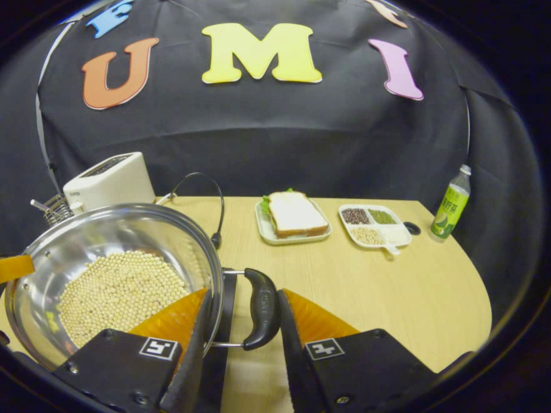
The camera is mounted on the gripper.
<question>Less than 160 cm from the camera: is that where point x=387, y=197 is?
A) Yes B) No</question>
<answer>A</answer>
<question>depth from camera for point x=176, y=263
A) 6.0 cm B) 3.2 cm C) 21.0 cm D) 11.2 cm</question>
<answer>C</answer>
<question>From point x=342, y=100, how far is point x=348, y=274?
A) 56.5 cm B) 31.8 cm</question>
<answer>A</answer>
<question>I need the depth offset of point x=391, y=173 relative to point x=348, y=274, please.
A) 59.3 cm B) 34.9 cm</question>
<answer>B</answer>
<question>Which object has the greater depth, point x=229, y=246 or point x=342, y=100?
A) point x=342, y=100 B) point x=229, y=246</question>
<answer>A</answer>
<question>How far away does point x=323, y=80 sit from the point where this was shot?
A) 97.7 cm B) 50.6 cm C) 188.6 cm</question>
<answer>B</answer>
